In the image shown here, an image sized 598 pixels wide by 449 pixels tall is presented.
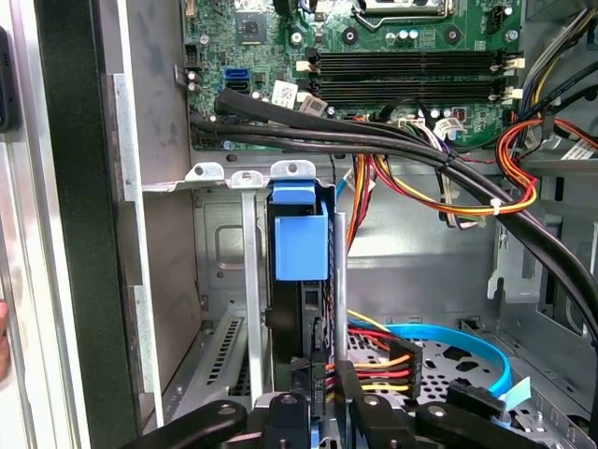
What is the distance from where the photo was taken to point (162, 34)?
232mm

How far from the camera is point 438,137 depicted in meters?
0.245

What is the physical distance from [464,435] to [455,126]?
8.91 inches

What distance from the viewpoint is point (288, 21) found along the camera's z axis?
268 mm

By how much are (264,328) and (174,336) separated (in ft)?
0.322

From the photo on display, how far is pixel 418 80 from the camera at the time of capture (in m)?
0.271

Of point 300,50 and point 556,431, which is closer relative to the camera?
point 556,431

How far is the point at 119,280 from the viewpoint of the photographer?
0.134 meters

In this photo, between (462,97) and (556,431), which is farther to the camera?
(462,97)

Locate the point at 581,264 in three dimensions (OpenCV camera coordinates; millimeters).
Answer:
(146, 18, 189)

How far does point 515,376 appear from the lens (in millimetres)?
238

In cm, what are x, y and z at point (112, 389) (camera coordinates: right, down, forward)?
(-7.1, 6.1, 13.9)

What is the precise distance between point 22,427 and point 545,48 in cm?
54.5

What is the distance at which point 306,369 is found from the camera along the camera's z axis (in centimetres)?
15.9

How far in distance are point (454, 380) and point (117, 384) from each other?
20.4 centimetres

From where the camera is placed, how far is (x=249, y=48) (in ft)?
0.887
